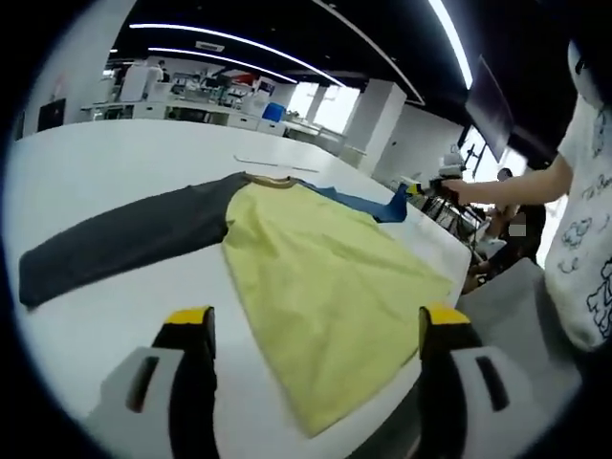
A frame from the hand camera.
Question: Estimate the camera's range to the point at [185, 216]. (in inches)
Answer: Approximately 9.0 inches.

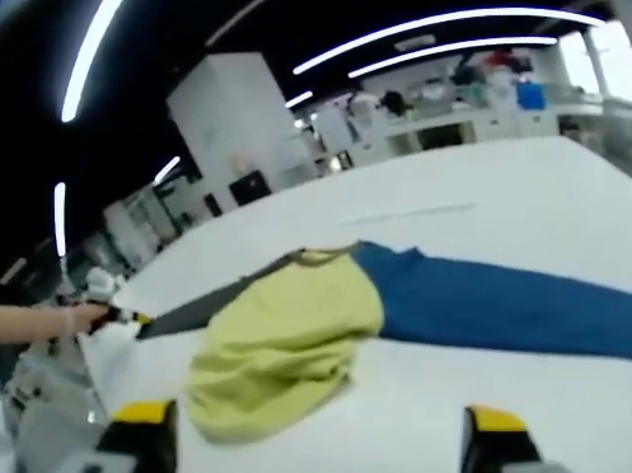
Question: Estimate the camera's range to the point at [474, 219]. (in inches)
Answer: Approximately 15.3 inches.

